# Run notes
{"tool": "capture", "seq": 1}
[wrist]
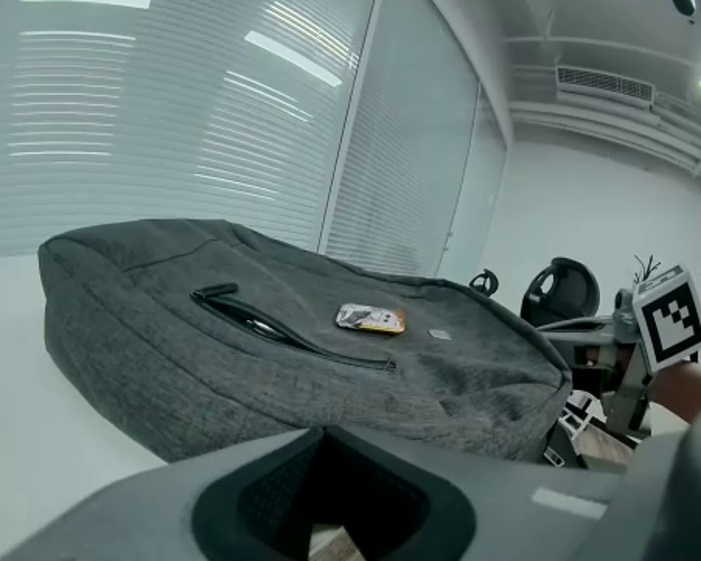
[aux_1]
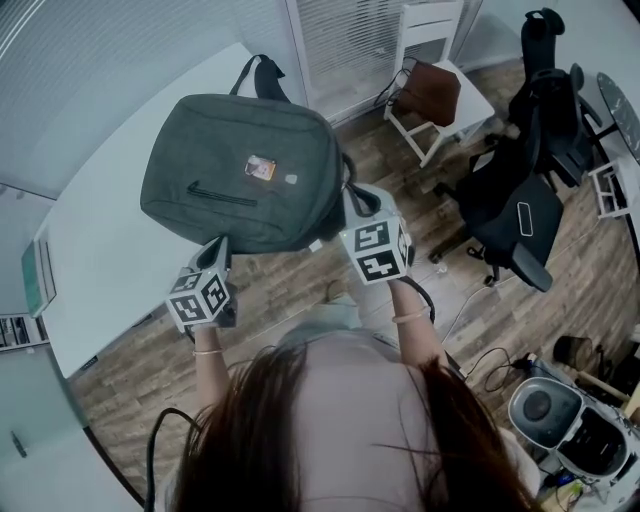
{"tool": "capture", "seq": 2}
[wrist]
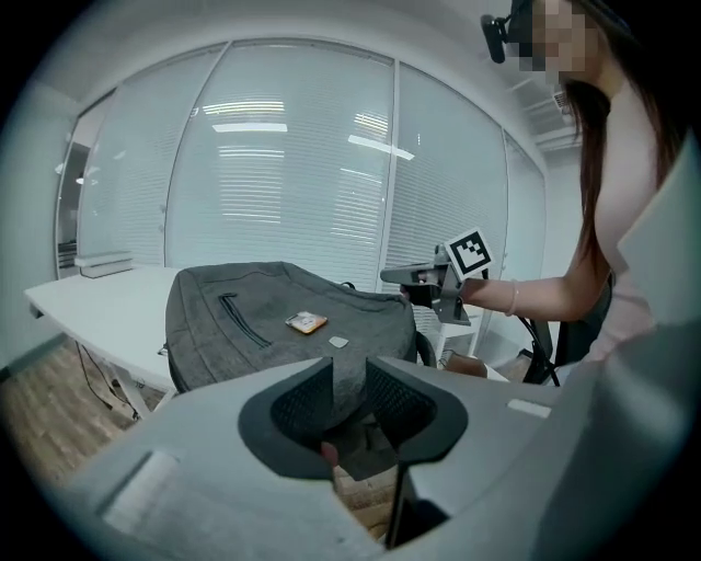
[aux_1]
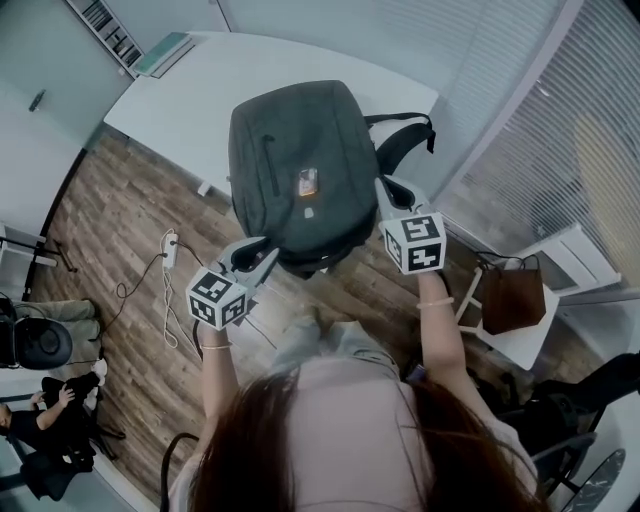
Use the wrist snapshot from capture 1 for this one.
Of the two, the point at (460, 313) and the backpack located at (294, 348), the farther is the point at (460, 313).
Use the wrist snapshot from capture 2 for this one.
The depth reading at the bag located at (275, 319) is 26.1 centimetres.
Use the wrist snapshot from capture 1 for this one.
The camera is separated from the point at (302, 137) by 66.7 centimetres.
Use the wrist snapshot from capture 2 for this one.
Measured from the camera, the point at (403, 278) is 28.5 centimetres away.
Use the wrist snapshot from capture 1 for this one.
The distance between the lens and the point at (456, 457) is 6.3 centimetres.
